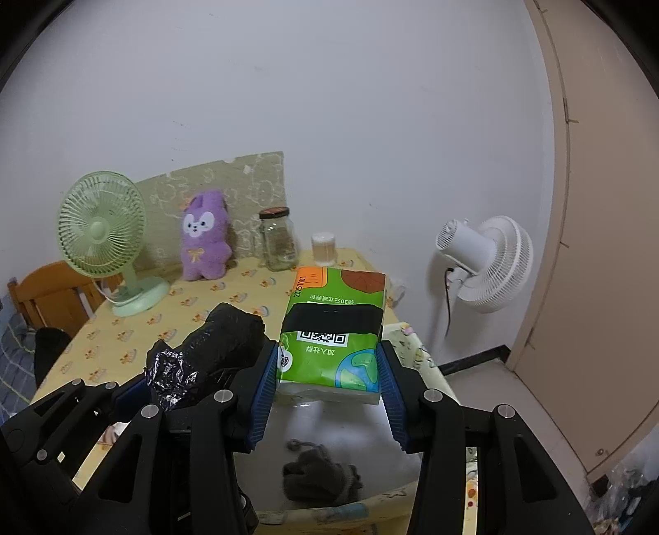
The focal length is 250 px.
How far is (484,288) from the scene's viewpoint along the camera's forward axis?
22.18 inches

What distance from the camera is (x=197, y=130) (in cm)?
50.1

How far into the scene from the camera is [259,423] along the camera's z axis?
75mm

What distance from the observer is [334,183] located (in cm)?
62.8

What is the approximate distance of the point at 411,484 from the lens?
0.103 metres

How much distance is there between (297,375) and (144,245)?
74.4 cm

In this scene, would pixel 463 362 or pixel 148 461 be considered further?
pixel 463 362

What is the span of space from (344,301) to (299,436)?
6.74 inches

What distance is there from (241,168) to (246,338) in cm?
57.9

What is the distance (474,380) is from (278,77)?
143.5cm

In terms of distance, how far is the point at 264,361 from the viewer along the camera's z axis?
0.323ft

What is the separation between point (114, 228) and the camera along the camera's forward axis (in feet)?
1.136

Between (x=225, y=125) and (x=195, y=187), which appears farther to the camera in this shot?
(x=195, y=187)

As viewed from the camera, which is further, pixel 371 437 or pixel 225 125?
pixel 225 125

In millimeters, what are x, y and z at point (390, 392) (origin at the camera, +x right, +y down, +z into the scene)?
(23, 40, 86)

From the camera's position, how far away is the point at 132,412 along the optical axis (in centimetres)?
8.8

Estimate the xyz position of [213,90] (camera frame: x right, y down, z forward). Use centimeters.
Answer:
(-29.0, -49.1, 45.8)
